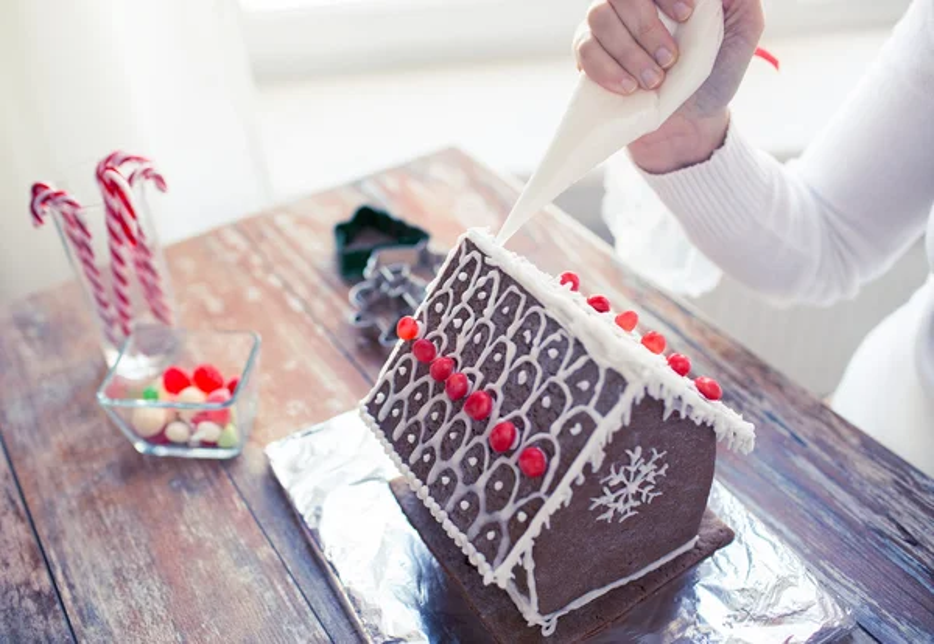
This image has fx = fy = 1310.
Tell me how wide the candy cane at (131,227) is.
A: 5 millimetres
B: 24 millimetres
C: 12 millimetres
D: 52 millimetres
D
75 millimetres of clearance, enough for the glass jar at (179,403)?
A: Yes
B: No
B
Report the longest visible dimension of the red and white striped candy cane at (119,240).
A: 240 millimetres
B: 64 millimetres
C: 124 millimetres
C
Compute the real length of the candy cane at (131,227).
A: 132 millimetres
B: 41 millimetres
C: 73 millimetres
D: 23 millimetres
A
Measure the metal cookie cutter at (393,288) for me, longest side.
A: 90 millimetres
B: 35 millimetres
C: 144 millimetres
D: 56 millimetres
A
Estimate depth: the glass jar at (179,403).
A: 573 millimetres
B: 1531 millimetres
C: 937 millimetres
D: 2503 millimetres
C
